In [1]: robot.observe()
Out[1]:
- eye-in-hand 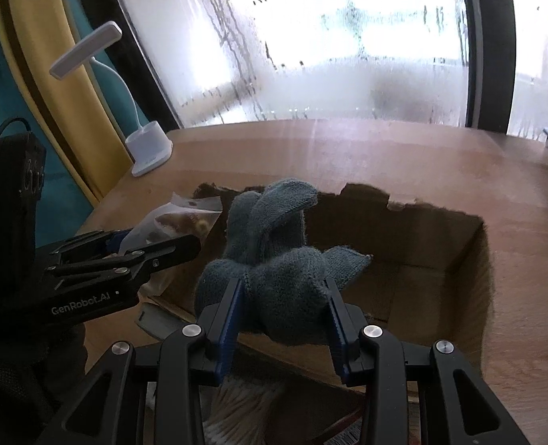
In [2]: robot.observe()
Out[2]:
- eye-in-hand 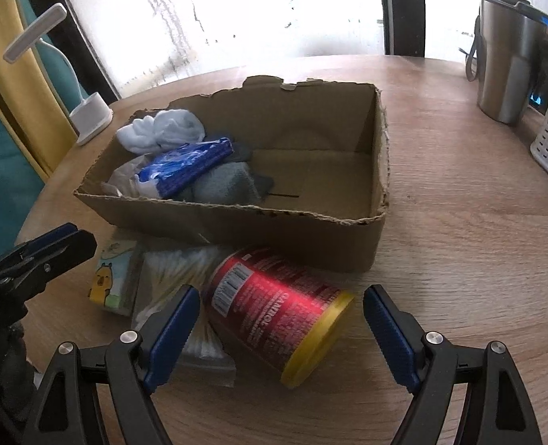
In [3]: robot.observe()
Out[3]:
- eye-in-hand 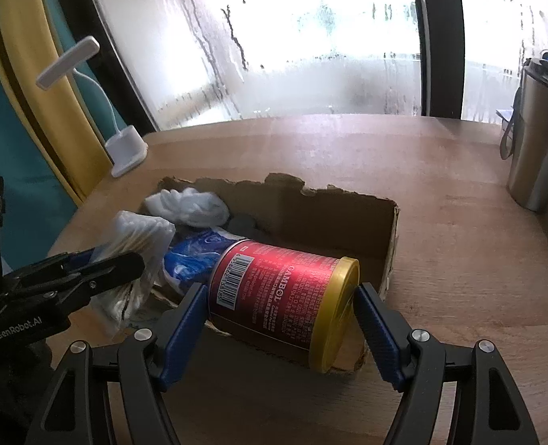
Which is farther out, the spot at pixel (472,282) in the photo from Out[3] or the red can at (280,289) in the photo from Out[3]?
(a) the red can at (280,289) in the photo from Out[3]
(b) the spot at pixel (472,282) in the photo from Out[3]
b
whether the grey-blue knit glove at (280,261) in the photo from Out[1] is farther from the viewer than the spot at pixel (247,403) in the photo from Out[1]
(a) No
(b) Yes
a
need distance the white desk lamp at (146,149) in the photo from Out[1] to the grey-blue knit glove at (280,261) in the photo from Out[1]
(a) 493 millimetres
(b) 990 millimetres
a
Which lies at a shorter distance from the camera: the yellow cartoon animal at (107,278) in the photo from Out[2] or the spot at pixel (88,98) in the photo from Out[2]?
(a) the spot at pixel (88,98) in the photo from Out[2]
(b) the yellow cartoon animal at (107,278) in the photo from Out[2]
b
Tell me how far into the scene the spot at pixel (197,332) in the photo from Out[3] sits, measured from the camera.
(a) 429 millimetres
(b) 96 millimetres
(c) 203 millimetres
b
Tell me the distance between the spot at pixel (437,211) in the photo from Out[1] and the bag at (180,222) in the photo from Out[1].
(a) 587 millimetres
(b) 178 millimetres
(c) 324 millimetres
b
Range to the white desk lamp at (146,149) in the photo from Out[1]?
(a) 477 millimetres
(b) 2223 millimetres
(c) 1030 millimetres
a
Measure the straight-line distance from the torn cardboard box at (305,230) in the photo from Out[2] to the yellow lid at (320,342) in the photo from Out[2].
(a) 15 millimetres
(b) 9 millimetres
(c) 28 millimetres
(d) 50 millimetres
d
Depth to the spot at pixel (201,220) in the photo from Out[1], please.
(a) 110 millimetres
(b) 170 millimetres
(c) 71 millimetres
b
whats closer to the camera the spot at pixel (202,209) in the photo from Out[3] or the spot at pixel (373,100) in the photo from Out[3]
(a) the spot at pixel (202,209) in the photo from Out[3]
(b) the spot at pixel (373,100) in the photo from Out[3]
a
